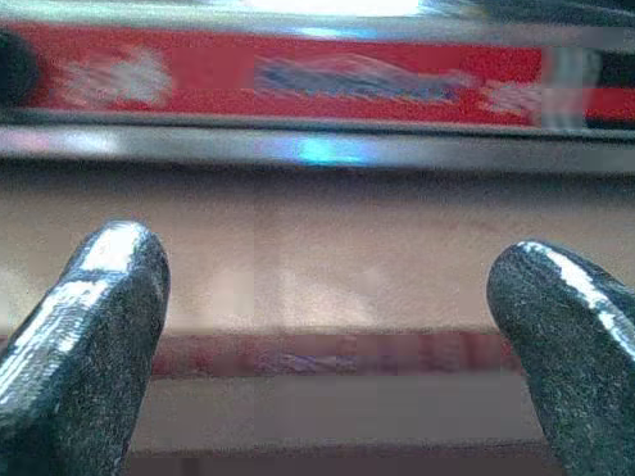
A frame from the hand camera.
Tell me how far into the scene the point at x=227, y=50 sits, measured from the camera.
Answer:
272mm
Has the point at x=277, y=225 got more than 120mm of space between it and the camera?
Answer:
Yes
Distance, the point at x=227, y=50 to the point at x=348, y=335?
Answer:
160mm
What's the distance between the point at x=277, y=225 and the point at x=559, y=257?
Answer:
205mm
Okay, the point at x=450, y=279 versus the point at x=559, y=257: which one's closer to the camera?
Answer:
The point at x=559, y=257
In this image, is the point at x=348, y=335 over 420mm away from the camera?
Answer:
No
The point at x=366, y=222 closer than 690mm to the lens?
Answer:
Yes
